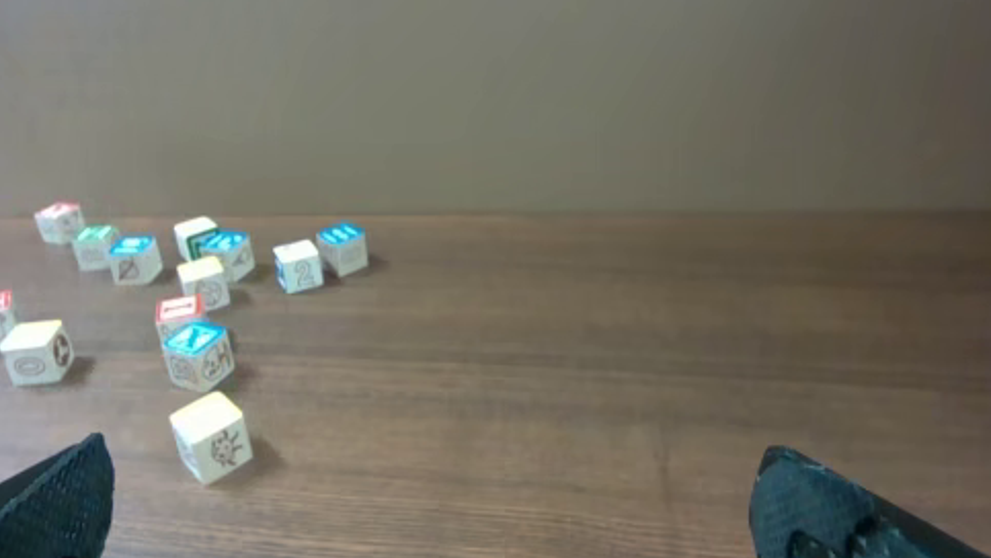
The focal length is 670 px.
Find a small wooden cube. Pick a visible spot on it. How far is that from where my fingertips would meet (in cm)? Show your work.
Where the fingertips would meet: pixel (431, 478), depth ≈ 9.5 cm
Small wooden cube: pixel (35, 345), depth ≈ 42.6 cm
Forward = object depth - fingertip depth = 42.6 - 9.5 = 33.1 cm
Right of the fingertips ≈ -25.6 cm
Down from the fingertips ≈ 3.7 cm
Distance = sqrt(forward^2 + right^2 + down^2) = sqrt(33.1^2 + (-25.6)^2 + 3.7^2) = 42.0 cm
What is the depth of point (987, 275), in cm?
49.0
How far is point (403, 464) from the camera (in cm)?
34.9
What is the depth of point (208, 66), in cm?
61.4
